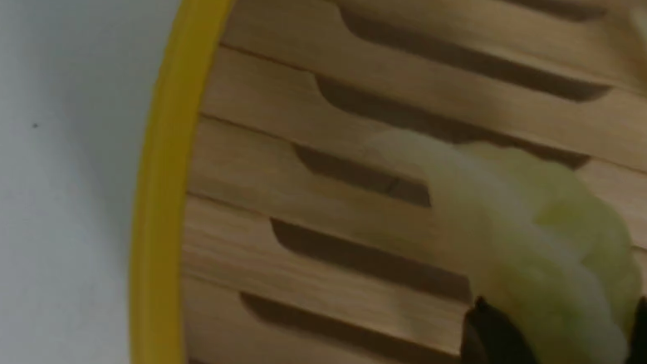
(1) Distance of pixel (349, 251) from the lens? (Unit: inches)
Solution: 6.4 in
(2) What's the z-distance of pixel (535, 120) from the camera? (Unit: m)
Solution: 0.167 m
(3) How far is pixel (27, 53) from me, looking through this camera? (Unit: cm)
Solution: 17.0 cm
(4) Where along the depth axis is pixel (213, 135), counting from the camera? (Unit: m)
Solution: 0.160 m
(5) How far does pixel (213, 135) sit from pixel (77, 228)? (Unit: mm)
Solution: 38 mm
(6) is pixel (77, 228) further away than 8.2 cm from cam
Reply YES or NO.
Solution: YES
